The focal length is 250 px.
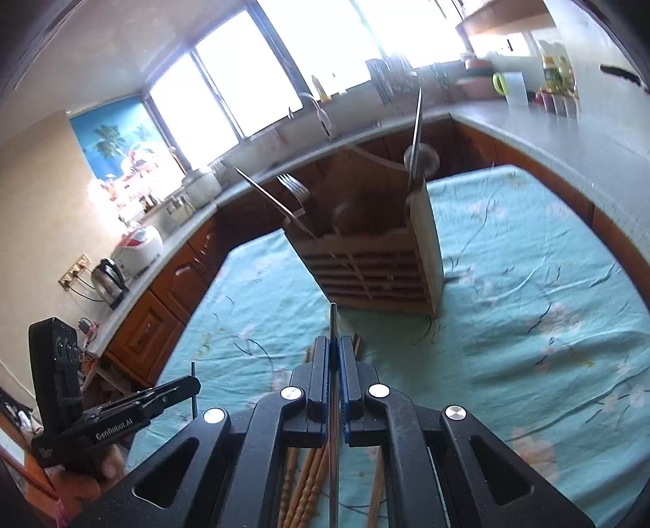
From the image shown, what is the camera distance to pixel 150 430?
28.9 cm

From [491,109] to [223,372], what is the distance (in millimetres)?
1224

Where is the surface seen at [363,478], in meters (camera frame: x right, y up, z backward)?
(0.028, -0.171, -0.162)

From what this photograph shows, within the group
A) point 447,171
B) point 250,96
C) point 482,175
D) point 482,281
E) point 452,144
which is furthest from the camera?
point 250,96

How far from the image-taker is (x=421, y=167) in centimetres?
21.4

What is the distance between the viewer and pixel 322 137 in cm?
151.5

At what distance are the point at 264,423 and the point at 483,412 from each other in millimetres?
193

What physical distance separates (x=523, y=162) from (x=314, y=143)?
1.429 meters

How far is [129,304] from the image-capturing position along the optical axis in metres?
0.817

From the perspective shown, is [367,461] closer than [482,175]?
Yes

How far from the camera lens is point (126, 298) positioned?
0.889m

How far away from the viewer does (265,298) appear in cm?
43.8

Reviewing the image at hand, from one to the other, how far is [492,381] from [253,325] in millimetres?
347

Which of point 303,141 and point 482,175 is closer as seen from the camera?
point 482,175

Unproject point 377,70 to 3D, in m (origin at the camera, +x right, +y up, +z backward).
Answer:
(0.270, 1.184, -1.041)

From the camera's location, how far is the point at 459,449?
47 mm

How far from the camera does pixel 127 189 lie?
138.0cm
